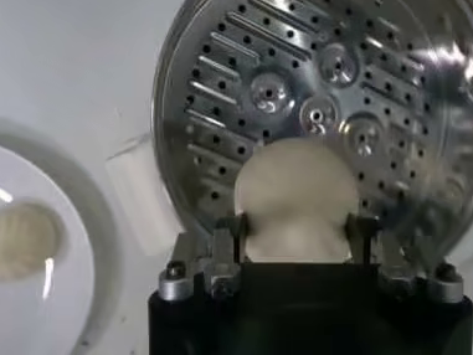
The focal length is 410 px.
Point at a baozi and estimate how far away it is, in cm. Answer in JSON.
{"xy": [296, 196], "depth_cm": 23.3}
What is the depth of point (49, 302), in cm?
45.7
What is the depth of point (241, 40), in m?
0.354
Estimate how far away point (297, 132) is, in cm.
36.9
